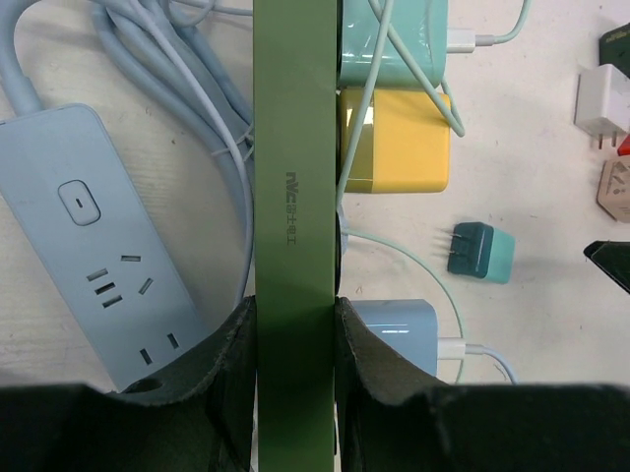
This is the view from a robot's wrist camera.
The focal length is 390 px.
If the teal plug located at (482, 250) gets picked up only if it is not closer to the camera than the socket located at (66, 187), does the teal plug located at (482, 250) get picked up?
Yes
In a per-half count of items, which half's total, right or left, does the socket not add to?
Right
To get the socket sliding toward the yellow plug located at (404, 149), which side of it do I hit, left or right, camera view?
Left
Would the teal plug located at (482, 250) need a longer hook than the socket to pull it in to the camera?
Yes
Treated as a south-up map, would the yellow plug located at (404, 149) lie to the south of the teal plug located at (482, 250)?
Yes
